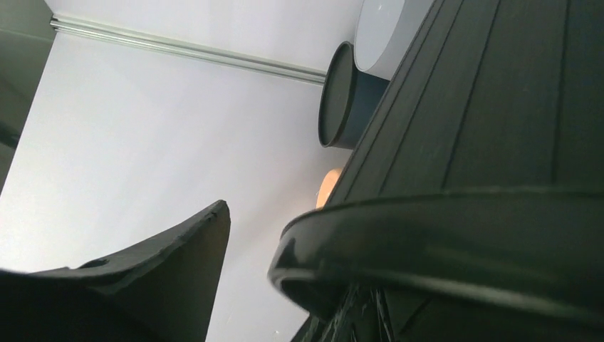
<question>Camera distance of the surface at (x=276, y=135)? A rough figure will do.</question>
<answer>Roughly 80 cm from the viewpoint.</answer>
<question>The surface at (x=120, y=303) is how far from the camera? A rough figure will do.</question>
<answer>It's about 6 cm away.</answer>
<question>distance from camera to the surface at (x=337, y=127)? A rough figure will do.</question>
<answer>That's 65 cm.</answer>
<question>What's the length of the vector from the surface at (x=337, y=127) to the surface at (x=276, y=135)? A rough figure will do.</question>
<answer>Approximately 21 cm.</answer>
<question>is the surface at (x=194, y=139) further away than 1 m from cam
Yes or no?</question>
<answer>No.</answer>
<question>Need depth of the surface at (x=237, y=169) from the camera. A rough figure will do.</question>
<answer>About 76 cm.</answer>
